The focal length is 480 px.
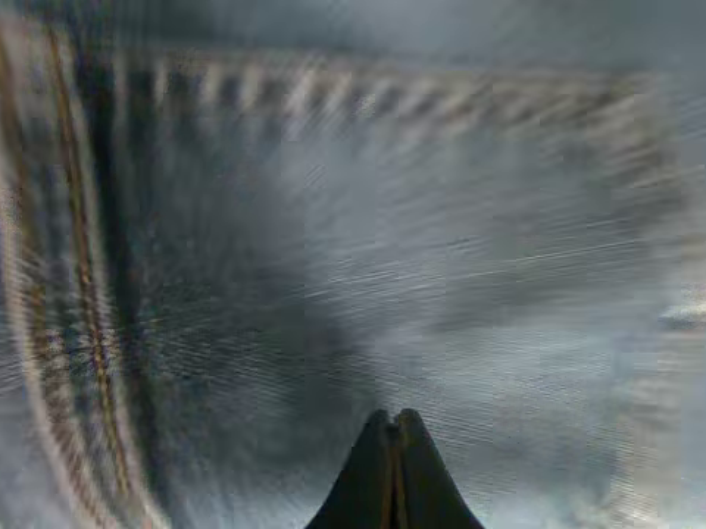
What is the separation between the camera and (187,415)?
14.0 centimetres

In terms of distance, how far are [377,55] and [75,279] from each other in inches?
3.80

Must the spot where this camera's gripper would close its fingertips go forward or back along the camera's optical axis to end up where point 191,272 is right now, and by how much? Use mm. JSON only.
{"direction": "forward", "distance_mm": 37}

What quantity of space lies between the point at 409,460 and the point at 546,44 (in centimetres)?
11.5

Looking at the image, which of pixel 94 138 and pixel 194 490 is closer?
pixel 94 138

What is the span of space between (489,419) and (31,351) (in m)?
0.131

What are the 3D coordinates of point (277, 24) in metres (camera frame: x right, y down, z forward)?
(-0.019, -0.061, 0.123)

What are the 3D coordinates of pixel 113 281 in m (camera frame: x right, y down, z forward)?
(-0.061, 0.004, 0.129)

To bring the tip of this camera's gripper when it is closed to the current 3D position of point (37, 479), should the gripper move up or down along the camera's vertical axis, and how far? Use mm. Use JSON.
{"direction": "down", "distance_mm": 26}

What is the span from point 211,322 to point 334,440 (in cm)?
5.1

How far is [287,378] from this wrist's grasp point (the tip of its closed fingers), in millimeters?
53

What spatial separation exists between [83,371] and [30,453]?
0.104 ft

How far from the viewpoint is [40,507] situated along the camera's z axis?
143mm

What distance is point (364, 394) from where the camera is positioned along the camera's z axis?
0.143m

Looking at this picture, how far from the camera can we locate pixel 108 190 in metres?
0.126

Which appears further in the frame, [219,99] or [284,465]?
[284,465]

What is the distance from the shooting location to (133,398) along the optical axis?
134 millimetres

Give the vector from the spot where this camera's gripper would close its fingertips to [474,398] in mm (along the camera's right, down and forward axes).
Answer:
(30, 9, 53)

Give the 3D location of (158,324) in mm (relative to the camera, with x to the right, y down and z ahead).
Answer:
(-51, 16, 131)

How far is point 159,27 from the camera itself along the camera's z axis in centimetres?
12.1

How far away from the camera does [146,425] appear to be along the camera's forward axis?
0.139 m

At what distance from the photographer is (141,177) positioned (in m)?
0.126

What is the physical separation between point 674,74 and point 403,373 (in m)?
0.119

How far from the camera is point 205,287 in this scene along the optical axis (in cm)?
13.3

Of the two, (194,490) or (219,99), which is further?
(194,490)
